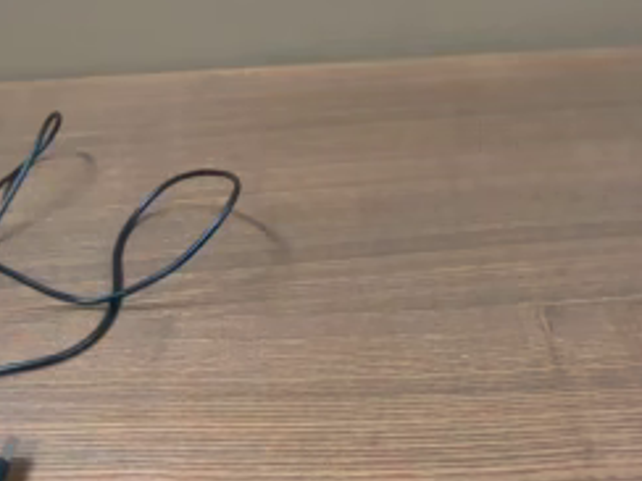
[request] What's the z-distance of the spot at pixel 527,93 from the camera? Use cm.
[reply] The camera is 56.0cm from the spot at pixel 527,93.
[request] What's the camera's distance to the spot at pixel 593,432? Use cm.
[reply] 32.8cm from the camera.
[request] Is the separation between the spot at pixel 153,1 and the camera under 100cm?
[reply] Yes
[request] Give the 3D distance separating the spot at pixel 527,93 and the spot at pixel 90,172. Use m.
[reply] My estimate is 0.284m.
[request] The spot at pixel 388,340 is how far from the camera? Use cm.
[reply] Somewhere near 37.3cm.
